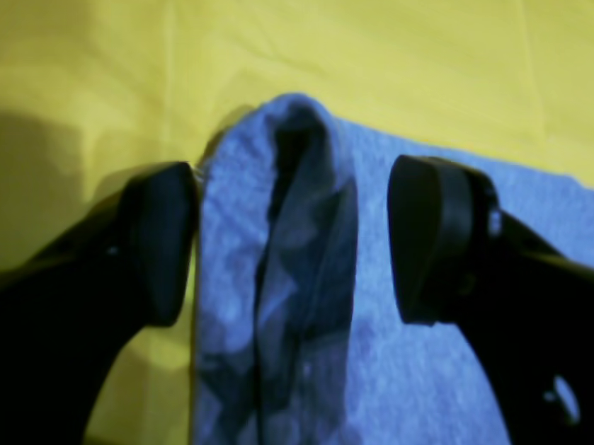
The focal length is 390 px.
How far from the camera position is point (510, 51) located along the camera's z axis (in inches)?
9.12

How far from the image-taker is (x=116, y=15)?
4.89 inches

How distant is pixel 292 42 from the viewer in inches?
6.21

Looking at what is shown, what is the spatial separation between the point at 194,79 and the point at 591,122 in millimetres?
279

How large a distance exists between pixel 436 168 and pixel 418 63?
136 millimetres

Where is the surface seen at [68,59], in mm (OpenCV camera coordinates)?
(-69, -50, 116)

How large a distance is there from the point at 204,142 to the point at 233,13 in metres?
0.056

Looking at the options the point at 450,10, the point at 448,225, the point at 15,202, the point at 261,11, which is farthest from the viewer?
the point at 450,10

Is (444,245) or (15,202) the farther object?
(15,202)

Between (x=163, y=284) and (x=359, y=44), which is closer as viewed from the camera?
(x=163, y=284)

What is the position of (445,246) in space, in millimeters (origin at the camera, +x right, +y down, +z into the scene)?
(29, 5, 76)

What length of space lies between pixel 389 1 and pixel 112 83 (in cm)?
14.1

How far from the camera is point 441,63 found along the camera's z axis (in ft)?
0.657

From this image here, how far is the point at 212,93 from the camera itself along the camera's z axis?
0.137m

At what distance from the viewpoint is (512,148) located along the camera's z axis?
219mm

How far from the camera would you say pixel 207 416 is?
0.383 ft

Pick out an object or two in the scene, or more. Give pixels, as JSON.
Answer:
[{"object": "t-shirt", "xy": [278, 277]}]

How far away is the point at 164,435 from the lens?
11.4 cm
